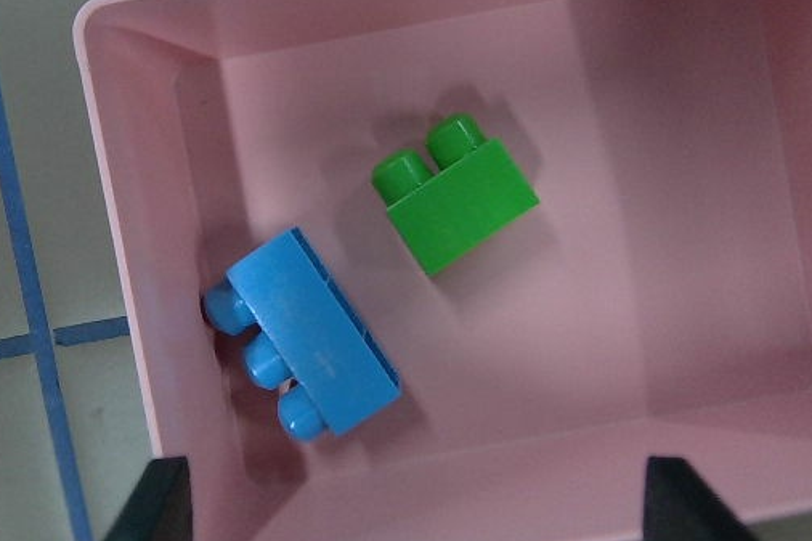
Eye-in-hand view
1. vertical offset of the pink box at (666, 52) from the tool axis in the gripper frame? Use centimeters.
Up: 10.8 centimeters.
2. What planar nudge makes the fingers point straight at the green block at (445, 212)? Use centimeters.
Right: 2.5 centimeters; up: 2.8 centimeters.
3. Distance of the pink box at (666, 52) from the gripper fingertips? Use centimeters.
30.6 centimeters.
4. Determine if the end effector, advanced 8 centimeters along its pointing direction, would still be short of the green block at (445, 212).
Yes.
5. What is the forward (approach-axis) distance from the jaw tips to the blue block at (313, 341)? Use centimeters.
20.0 centimeters.
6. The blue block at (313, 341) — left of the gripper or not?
Yes.
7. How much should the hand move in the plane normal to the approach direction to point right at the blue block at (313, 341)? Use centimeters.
Left: 3.9 centimeters; down: 3.5 centimeters.
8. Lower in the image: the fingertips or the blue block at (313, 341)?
The fingertips.
